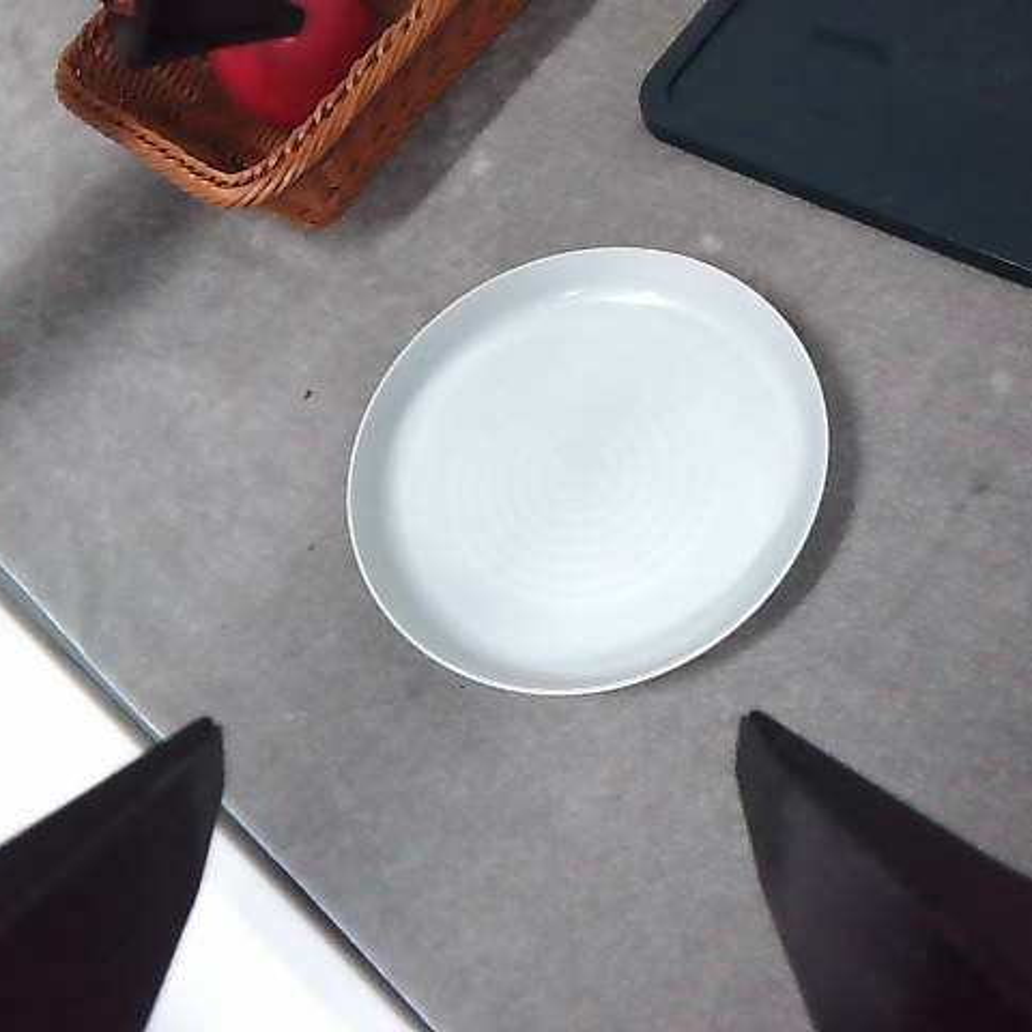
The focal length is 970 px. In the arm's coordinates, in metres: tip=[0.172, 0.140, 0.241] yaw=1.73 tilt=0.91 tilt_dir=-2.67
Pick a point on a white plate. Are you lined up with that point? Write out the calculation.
White plate: at (588, 467)
Where the gripper would land, going straight down: (733, 916)
Offset right in the picture ≈ -0.036 m
Offset up in the picture ≈ 0.163 m
Picture right, in the arm's axes = (cos(yaw), sin(yaw)) = (cos(1.73), sin(1.73)) = (-0.159, 0.987)
Picture up, in the arm's axes = (-sin(yaw), cos(yaw)) = (-0.987, -0.159)
Move = offset right × picture right + offset up × picture up = -0.036 × (-0.159, 0.987) + 0.163 × (-0.987, -0.159) = (-0.155, -0.061) m
Goal = tip + move = (0.172, 0.140) + (-0.155, -0.061) = (0.017, 0.079) m
Distance to move = √((-0.155)² + (-0.061)²) = 0.167 m
Lined up (within 0.02 m)? 0.167 ≥ 0.02, so no
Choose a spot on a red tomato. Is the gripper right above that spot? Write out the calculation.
Red tomato: at (274, 80)
Where the gripper would land, going straight down: (733, 916)
Offset right in the picture ≈ -0.164 m
Offset up in the picture ≈ 0.367 m
Picture right, in the arm's axes = (cos(yaw), sin(yaw)) = (cos(1.73), sin(1.73)) = (-0.159, 0.987)
Picture up, in the arm's axes = (-sin(yaw), cos(yaw)) = (-0.987, -0.159)
Move = offset right × picture right + offset up × picture up = -0.164 × (-0.159, 0.987) + 0.367 × (-0.987, -0.159) = (-0.336, -0.220) m
Goal = tip + move = (0.172, 0.140) + (-0.336, -0.220) = (-0.164, -0.080) m
Distance to move = √((-0.336)² + (-0.220)²) = 0.402 m
Lined up (within 0.02 m)? 0.402 ≥ 0.02, so no
